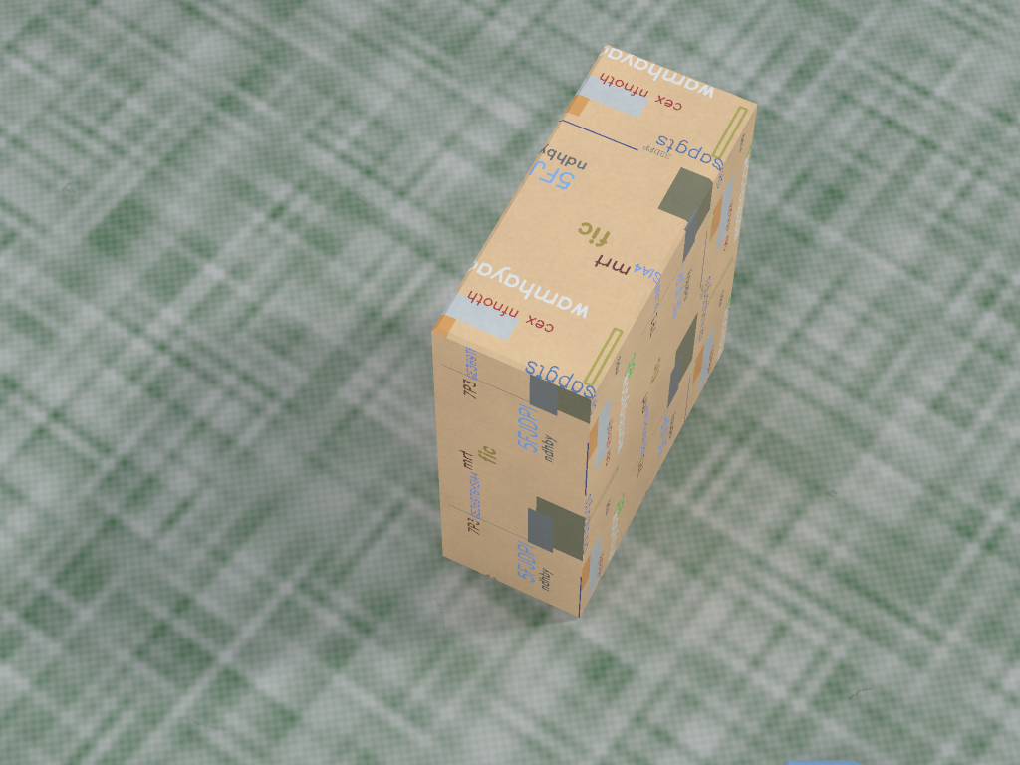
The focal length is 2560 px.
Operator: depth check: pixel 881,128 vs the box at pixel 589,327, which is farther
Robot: pixel 881,128
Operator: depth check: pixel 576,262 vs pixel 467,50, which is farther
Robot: pixel 467,50
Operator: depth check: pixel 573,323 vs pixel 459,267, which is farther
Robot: pixel 459,267
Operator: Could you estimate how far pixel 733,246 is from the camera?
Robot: 0.507 metres
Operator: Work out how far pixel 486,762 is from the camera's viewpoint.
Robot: 0.499 metres
